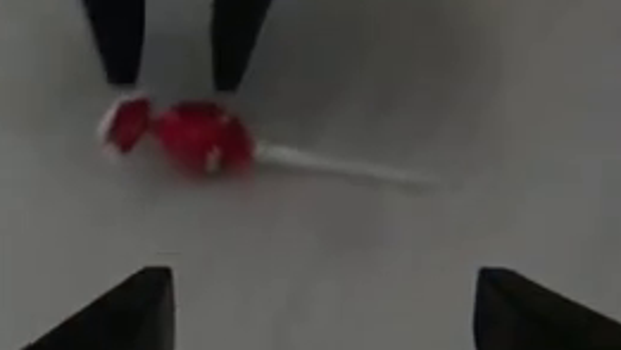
Q1. What distance separates the spot at <36, 220> from the spot at <329, 179>?
[A] 3 inches
[B] 7 inches
A1. A

Q2. Depth to the spot at <569, 75>, please.
[A] 6 inches
[B] 9 inches
A2. B

Q3. Say the depth of the spot at <91, 134>.
[A] 10 inches
[B] 6 inches
A3. A

Q4. What depth does the camera see the spot at <398, 144> at?
[A] 15 inches
[B] 9 inches
A4. B

Q5. In this picture, how far from the camera is the spot at <36, 220>?
[A] 9 inches
[B] 6 inches
A5. A

Q6. Camera distance of the spot at <308, 48>?
[A] 10 inches
[B] 5 inches
A6. A

